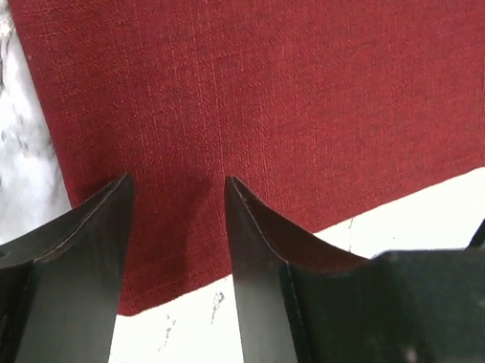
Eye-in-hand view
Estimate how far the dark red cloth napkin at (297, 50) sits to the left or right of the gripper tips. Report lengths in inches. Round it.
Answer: Looks like 2 inches to the right.
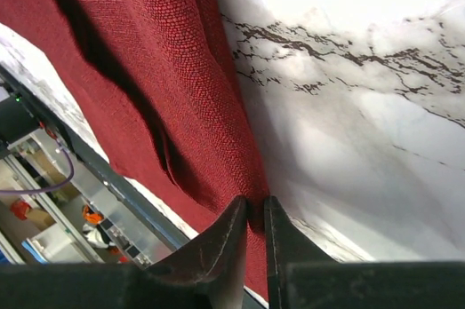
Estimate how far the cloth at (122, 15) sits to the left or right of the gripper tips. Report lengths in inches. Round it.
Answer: Looks like 2 inches to the left.
